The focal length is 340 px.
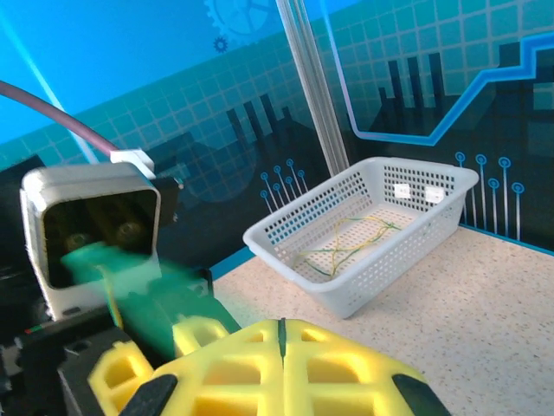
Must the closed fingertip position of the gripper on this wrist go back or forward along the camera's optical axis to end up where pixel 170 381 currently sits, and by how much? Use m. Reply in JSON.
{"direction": "back", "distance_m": 0.031}

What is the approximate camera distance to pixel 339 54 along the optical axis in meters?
0.694

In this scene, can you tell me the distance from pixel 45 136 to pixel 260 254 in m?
0.435

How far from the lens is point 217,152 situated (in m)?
0.739

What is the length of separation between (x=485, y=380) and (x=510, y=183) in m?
0.297

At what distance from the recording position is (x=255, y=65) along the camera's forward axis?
2.393 feet

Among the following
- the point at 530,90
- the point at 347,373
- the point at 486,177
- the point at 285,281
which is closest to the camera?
the point at 347,373

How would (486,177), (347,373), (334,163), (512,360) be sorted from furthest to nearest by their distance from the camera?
1. (334,163)
2. (486,177)
3. (512,360)
4. (347,373)

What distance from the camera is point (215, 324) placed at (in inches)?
5.81

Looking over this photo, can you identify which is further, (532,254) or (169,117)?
(169,117)

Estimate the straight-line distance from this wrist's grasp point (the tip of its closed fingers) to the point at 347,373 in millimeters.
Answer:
25

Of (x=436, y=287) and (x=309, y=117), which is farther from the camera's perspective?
(x=309, y=117)

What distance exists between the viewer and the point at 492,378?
1.205 ft

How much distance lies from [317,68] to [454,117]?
0.342m

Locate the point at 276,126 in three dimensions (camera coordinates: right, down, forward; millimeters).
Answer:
(-4, -198, 786)

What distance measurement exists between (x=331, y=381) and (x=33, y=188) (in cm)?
11.4

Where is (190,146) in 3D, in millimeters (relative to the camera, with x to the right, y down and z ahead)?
(-183, -137, 711)

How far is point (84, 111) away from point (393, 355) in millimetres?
645

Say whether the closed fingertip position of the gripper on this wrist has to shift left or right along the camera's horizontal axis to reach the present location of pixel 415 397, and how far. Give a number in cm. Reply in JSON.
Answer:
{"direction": "right", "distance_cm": 2.2}

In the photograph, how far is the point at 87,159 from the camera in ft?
2.071

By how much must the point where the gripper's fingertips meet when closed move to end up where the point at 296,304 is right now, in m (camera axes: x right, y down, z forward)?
(0.030, 0.124, 0.483)

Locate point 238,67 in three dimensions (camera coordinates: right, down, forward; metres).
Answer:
(-0.084, -0.305, 0.714)

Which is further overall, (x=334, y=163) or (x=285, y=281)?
(x=334, y=163)

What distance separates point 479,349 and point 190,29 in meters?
0.709

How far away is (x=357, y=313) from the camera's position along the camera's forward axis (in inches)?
20.20

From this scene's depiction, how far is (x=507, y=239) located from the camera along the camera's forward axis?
54.8 centimetres

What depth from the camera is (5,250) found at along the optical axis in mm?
175
